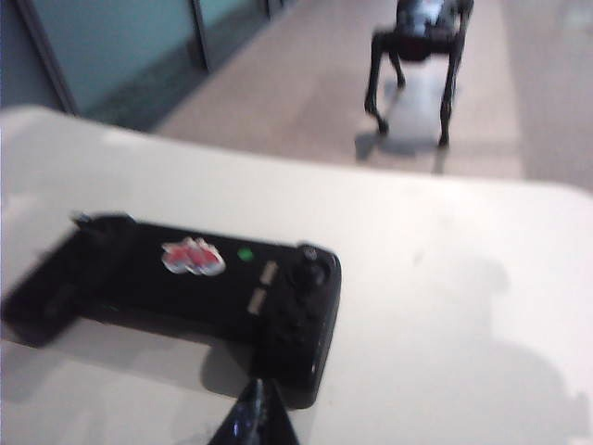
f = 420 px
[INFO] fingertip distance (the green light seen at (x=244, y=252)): 22.3 cm
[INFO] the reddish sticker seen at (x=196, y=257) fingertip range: 22.8 cm
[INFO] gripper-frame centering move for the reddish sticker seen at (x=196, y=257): left by 7.3 cm / down by 10.5 cm
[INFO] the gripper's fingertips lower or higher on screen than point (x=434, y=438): higher
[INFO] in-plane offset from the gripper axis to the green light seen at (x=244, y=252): left by 3.8 cm / down by 10.3 cm
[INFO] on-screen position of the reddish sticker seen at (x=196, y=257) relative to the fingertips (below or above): above
